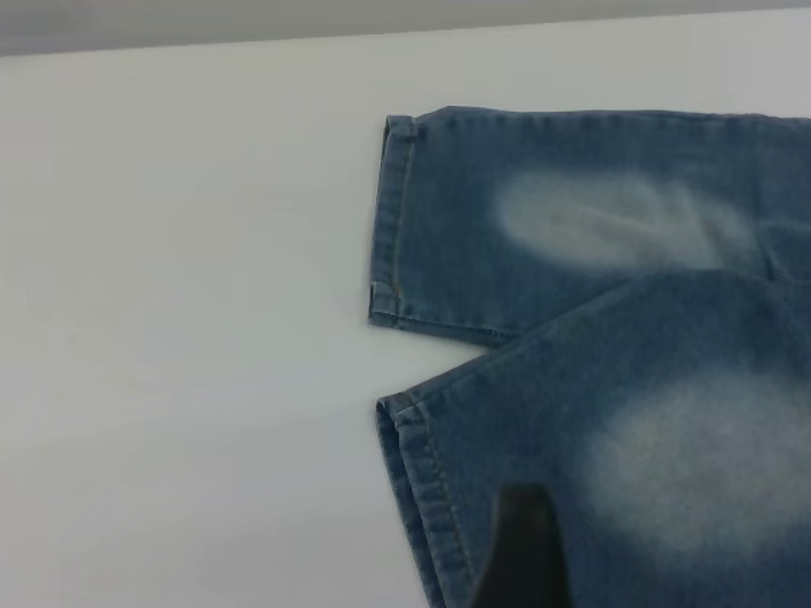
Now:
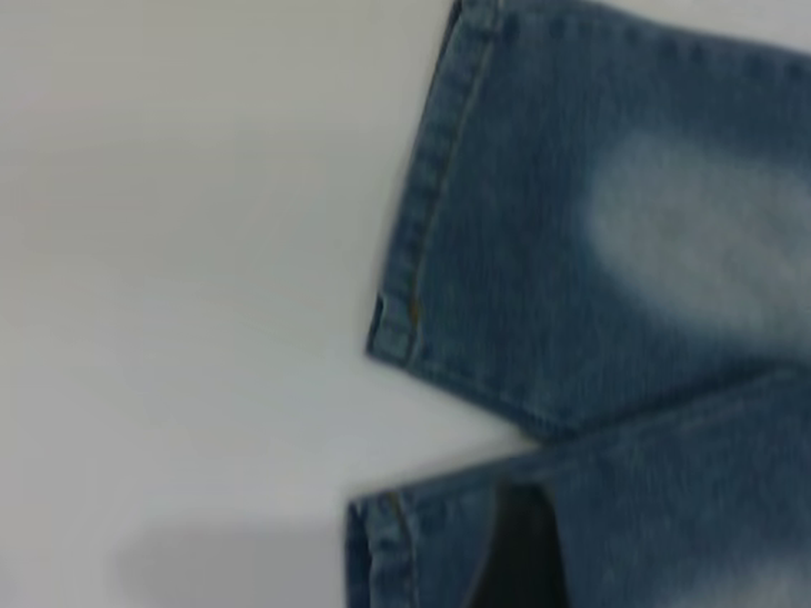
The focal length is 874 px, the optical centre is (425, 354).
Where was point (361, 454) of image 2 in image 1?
[378, 376]
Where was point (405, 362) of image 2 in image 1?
[396, 316]
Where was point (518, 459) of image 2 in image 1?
[486, 356]
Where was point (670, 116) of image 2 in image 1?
[539, 159]
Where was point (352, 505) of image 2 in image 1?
[378, 404]
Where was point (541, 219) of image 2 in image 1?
[468, 226]
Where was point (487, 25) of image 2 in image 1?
[407, 133]
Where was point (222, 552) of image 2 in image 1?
[295, 446]
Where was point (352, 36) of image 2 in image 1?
[321, 155]
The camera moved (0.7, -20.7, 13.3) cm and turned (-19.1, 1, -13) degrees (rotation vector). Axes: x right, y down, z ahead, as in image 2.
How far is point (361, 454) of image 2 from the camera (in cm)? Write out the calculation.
In image 1: (378, 376)
Lens distortion: small
With the camera's turn undone = (378, 376) rotated by (19.1, -1, 13) degrees = (390, 64)
Parallax in y = 64 − 454 = -390 px
Pixels from centre = 64 − 354 = -290 px
Depth = (focal length × move down − pixels from centre × move ahead) ÷ parallax = (874 × (-20.7) − (-290) × 13.3) ÷ (-390) = (-18091.8 − (-3857)) ÷ (-390) = -14234.8 ÷ (-390) = 36.5 cm
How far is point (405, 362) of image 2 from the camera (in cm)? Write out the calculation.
In image 1: (396, 316)
Lens distortion: small
With the camera's turn undone = (396, 316) rotated by (19.1, -1, 13) degrees = (423, 3)
Parallax in y = 3 − 362 = -359 px
Pixels from centre = 3 − 354 = -351 px
Depth = (focal length × move down − pixels from centre × move ahead) ÷ parallax = (874 × (-20.7) − (-351) × 13.3) ÷ (-359) = (-18091.8 − (-4668.3)) ÷ (-359) = -13423.5 ÷ (-359) = 37.4 cm
